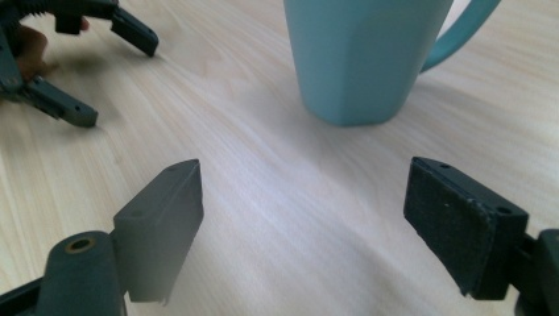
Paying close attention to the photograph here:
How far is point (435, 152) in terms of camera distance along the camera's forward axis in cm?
16.7

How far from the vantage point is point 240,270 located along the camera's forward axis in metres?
0.138

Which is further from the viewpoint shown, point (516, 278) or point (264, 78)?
point (264, 78)

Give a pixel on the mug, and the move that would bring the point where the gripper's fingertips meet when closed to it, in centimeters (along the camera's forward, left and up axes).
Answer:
(363, 59), offset (2.6, -3.2, 5.4)

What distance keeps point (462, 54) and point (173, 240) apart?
242mm

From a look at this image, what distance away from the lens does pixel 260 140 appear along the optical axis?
0.186 m

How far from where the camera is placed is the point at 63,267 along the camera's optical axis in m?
0.054

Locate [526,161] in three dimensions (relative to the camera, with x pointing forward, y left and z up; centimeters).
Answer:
(15.8, -13.8, -0.2)

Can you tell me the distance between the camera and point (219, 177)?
17.2 centimetres

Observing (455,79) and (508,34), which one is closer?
(455,79)

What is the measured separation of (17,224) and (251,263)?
0.143 m

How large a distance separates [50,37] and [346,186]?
350 mm

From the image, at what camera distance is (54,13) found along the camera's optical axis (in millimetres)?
222

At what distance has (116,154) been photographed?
0.192m

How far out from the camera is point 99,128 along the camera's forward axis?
0.692ft

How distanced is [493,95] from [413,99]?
0.052 meters

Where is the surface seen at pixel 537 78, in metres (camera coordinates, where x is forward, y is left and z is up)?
(0.195, -0.177, 0.054)

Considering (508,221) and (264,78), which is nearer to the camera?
(508,221)
